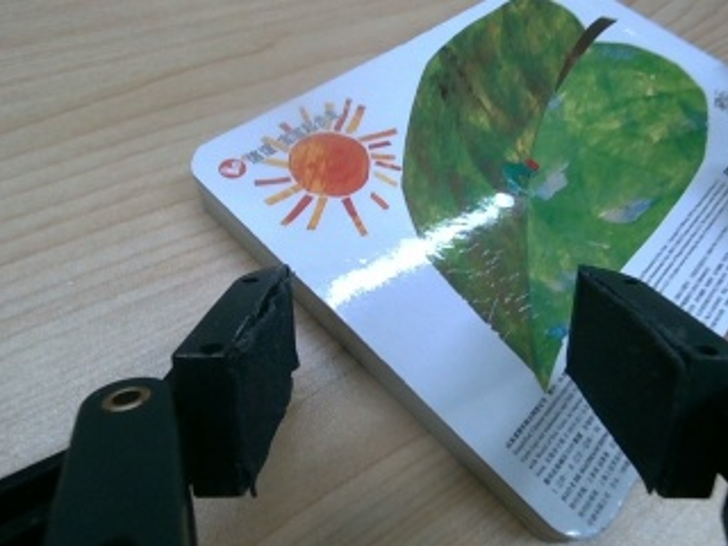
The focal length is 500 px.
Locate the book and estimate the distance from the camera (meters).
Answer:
(494,228), 0.128 meters

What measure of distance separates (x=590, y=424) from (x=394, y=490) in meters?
0.042

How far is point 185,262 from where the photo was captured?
127 millimetres

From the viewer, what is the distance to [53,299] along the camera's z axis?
0.389 feet

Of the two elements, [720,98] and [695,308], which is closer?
[695,308]

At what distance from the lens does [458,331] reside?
0.108m

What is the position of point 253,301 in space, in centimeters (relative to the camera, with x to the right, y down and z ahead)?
(-1.7, 0.5, 7.9)

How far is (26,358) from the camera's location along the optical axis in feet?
0.363

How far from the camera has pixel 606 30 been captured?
180 mm

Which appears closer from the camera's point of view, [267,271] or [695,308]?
[267,271]

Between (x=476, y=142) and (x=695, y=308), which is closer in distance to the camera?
(x=695, y=308)

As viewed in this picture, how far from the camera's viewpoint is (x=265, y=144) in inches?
5.00

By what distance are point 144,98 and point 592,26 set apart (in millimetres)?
160

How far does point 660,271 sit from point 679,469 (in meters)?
0.066

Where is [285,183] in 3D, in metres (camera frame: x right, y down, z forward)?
(-0.019, -0.022, 0.124)

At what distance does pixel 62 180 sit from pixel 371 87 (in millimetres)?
90

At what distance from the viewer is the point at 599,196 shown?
139 millimetres

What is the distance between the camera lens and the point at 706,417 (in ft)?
0.206
